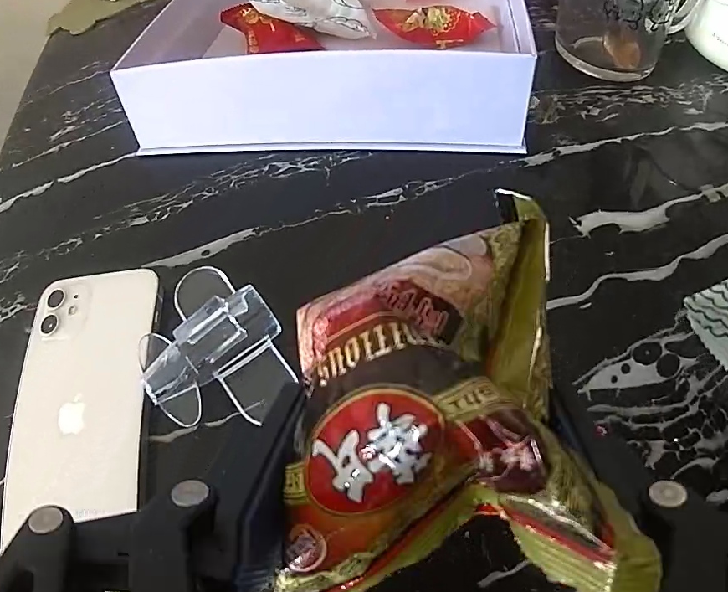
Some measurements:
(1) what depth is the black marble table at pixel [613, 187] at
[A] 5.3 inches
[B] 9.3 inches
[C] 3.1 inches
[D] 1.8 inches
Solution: [B]
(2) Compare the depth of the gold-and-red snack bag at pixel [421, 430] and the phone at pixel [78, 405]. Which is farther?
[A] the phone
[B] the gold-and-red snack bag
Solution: [A]
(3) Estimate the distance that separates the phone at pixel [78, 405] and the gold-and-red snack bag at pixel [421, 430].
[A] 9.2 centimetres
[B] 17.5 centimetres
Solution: [B]
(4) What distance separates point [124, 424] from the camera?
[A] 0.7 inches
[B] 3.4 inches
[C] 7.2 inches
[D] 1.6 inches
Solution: [C]
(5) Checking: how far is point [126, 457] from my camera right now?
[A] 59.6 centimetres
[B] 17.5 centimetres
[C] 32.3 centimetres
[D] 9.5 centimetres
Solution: [B]
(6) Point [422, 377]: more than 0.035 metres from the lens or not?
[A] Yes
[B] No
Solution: [A]
